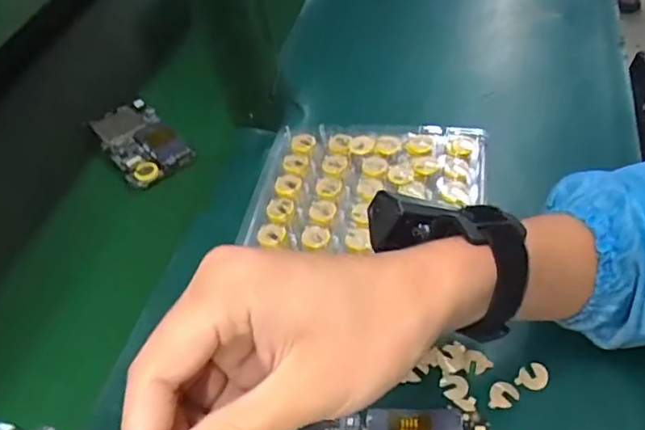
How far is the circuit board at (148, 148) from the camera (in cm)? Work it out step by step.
Endpoints: (116, 109), (168, 176)
Actual span ≈ 7.9 cm
Span in the image = √((168 - 116)² + (176 - 109)²) = 85 px
Focal length ≈ 580 px
Depth = focal length × actual span / span in the image = 580 × 7.9 / 85 = 53.9 cm
